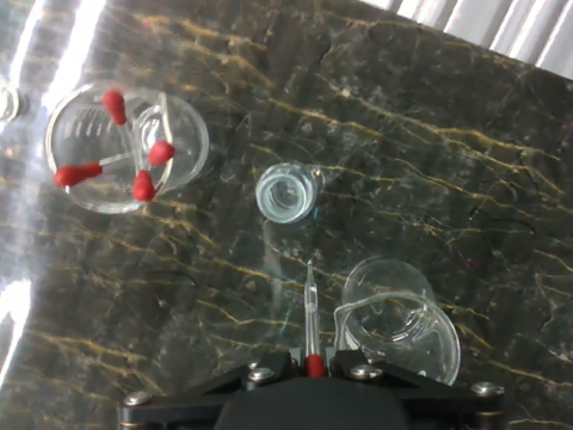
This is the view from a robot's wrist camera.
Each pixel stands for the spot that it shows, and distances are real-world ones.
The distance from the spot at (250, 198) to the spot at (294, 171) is 84mm.
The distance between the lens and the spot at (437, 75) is 433mm.
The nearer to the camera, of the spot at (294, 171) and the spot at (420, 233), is the spot at (294, 171).
